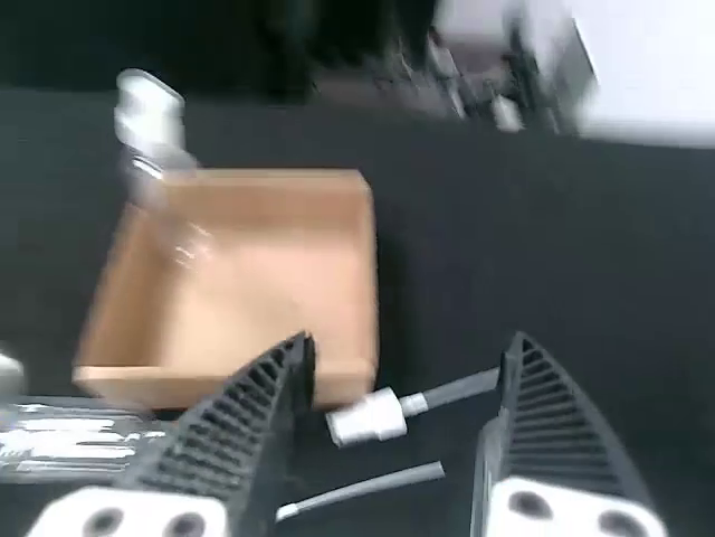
closest to lens, the point at <448, 294> or the point at <358, 385>: The point at <358, 385>.
the point at <565, 252> range from camera: 14.2 in.
the point at <447, 488> or the point at <547, 406> nearer camera: The point at <547, 406>.
the point at <358, 385> distance from the point at <447, 488>: 3.0 in.
est. distance the point at <565, 252> to the point at <448, 294>: 3.7 in.
the point at <349, 314> z distance from camera: 13.0 in.
